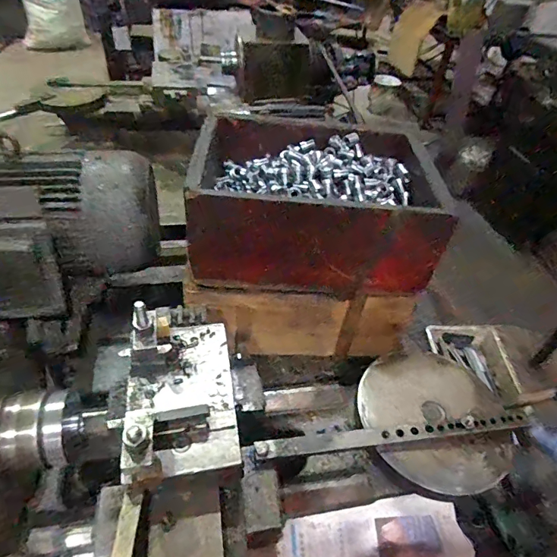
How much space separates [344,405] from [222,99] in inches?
43.12

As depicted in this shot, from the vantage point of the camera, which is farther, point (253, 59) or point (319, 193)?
point (253, 59)

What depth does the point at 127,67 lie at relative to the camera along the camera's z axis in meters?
2.553

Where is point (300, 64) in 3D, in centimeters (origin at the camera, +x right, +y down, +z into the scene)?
(5.9, -57.9, 114.5)

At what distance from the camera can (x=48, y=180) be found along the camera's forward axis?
1.962ft

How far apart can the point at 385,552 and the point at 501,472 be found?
170 mm

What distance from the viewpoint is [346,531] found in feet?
1.710

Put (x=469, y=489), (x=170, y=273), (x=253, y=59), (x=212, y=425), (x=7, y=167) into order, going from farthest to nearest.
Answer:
(x=253, y=59) > (x=170, y=273) > (x=7, y=167) > (x=469, y=489) > (x=212, y=425)

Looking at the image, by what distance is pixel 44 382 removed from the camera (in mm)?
655

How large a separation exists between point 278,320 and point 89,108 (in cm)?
89.4

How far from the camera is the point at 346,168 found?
2.117ft

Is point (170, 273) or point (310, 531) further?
point (170, 273)

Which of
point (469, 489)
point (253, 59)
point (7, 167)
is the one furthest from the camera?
point (253, 59)

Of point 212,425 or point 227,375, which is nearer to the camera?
point 212,425

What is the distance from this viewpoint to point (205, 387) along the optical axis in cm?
46.9

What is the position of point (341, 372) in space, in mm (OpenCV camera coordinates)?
(108, 160, 721)

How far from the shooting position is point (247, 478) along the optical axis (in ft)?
1.474

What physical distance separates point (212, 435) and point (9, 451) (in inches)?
6.98

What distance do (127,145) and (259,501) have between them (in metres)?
1.068

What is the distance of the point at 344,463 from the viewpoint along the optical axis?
51.1 centimetres

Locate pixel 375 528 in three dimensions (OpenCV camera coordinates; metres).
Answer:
(0.121, 0.312, 0.527)

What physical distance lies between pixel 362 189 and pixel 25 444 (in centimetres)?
51.5

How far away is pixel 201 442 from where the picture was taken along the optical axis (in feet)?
1.391
